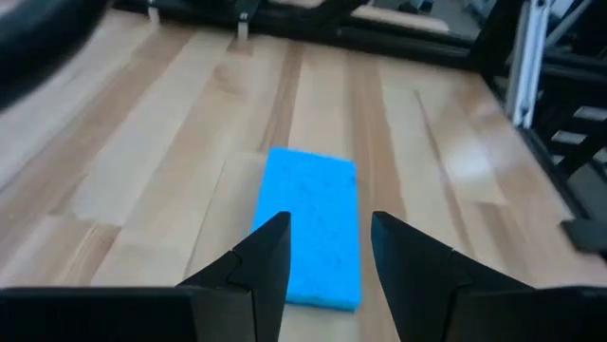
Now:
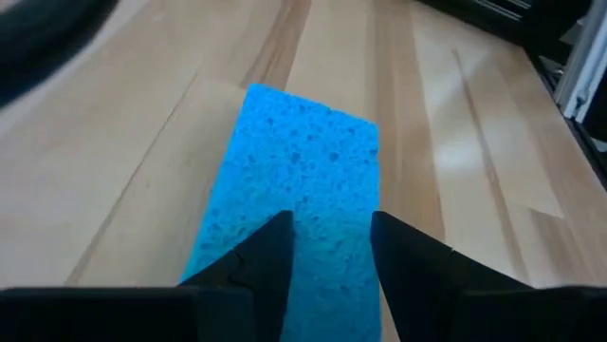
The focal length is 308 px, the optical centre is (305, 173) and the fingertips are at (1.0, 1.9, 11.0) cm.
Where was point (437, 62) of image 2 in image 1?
[402, 103]
